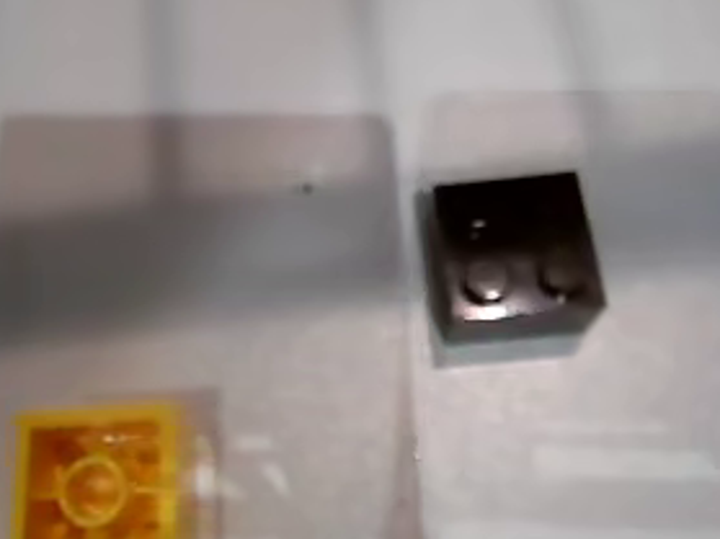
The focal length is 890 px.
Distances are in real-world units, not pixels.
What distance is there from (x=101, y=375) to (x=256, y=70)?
0.045 metres

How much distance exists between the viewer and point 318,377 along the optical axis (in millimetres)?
109

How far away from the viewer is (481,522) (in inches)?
4.04

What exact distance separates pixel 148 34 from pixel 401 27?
35mm

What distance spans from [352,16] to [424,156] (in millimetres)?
23

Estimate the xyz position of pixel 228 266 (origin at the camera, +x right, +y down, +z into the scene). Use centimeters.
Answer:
(-1.7, 0.0, 11.3)

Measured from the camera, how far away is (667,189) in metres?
0.112

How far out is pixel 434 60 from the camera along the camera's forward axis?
0.391ft

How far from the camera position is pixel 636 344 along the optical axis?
0.107 m

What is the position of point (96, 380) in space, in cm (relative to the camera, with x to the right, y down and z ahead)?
(-3.2, 1.3, 11.0)

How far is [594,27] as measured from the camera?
0.390 ft

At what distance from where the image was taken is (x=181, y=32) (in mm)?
123

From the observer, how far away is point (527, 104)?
11.6 centimetres

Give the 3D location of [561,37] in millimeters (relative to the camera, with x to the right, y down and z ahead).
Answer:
(27, -31, 119)

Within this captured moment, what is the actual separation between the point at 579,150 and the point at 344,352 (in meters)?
0.040

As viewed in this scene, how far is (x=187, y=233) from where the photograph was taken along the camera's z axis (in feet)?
0.377
